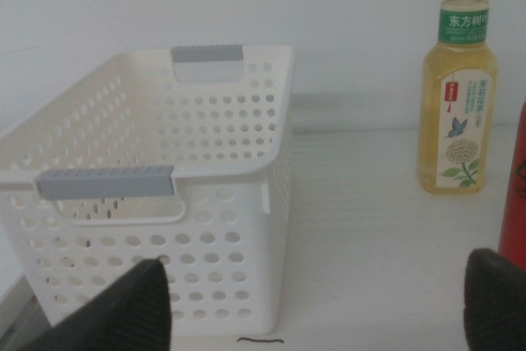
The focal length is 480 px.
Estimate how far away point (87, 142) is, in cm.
39.9
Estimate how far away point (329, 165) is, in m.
0.555
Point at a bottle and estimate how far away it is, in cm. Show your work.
Pixel: (460, 62)
Endpoints: (422, 80), (495, 84)
Size in the image = sqrt((495 - 422)^2 + (84 - 80)^2) = 73 px
Real size: about 6.2 cm
Distance from the camera = focal length * real size / size in the image = 480 * 6.2 / 73 = 40.8 cm
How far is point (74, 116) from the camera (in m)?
0.381
